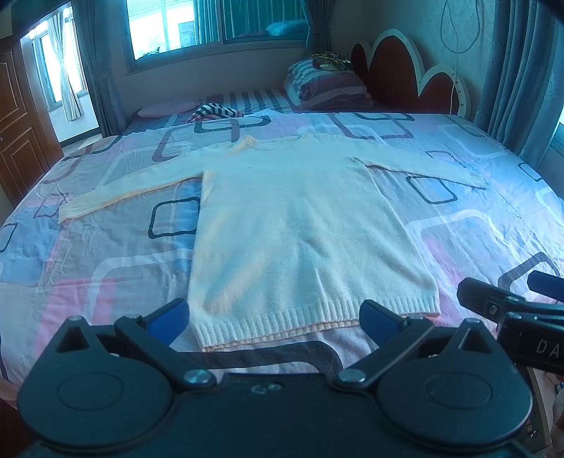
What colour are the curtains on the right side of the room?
The curtains on the right are blue.

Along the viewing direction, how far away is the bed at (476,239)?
16.3 inches

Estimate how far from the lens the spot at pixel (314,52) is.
72.1 inches

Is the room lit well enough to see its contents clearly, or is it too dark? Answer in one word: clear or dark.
Clear

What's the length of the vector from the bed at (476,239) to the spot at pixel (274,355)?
17.4 inches

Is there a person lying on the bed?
No, nobody is lying on the bed.

